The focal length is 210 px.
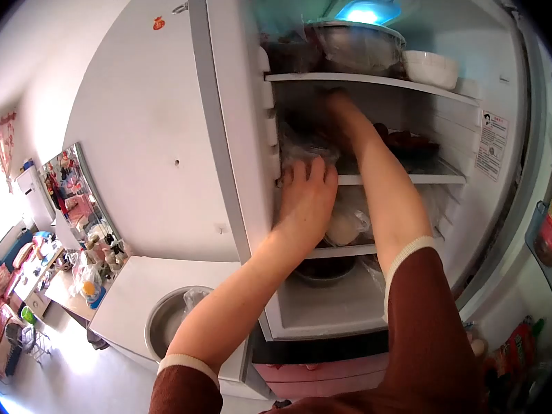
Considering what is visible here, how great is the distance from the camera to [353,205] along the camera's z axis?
39.7 centimetres

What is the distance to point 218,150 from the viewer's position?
0.22 meters

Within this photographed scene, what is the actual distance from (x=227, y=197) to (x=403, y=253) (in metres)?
0.23

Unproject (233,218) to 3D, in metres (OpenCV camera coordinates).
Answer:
(-0.055, 0.015, 0.273)

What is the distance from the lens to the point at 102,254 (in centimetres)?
103.2

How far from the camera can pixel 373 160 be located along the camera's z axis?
29.4cm

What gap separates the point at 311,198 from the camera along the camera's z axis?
28.4 cm

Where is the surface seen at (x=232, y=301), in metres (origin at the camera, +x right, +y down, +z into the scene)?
(-0.052, 0.113, 0.235)

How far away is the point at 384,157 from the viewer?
0.28m

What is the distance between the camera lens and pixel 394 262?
229 millimetres

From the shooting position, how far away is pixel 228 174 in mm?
239

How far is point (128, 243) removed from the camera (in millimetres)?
998

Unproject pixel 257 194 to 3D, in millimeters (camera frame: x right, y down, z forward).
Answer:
(-22, -15, 253)
